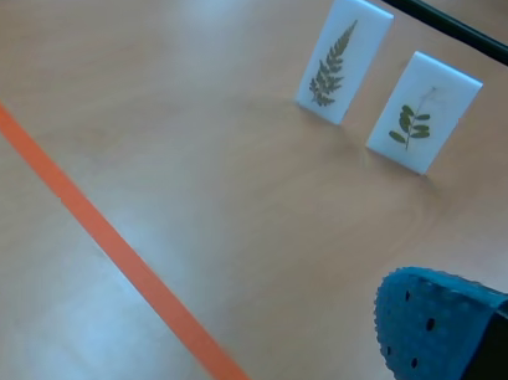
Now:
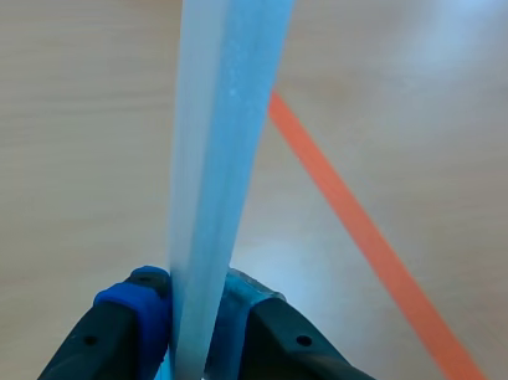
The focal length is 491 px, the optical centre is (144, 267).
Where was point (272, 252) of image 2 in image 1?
[65, 312]
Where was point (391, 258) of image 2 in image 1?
[159, 286]
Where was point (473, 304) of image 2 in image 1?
[223, 306]
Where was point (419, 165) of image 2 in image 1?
[169, 193]
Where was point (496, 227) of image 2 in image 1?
[232, 233]
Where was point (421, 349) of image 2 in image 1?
[191, 358]
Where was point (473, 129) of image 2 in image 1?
[207, 146]
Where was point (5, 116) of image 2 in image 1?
out of view
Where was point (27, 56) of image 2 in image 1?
out of view
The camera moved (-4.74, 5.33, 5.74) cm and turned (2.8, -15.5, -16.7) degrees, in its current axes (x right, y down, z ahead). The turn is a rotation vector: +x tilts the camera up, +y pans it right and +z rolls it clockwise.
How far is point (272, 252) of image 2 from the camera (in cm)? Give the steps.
Same point in image 1: (65, 312)
Lens distortion: small
Corrected for the turn = (65, 312) rotated by (-2.8, 15.5, 16.7) degrees = (184, 330)
Shift in x = 184 - 272 = -88 px
Pixels from centre = 184 - 144 = 40 px
Depth = (focal length × move right - pixels from centre × move ahead) / shift = (491 × (-4.74) - 40 × 5.74) / (-88) = (-2327.34 - 229.6) / (-88) = -2556.94 / (-88) = 29.1 cm
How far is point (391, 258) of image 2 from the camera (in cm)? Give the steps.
Same point in image 1: (159, 286)
Lens distortion: small
Corrected for the turn = (159, 286) rotated by (-2.8, 15.5, 16.7) degrees = (285, 335)
Shift in x = 285 - 391 = -106 px
Pixels from centre = 285 - 144 = 141 px
Depth = (focal length × move right - pixels from centre × move ahead) / shift = (491 × (-4.74) - 141 × 5.74) / (-106) = (-2327.34 - 809.34) / (-106) = -3136.68 / (-106) = 29.6 cm
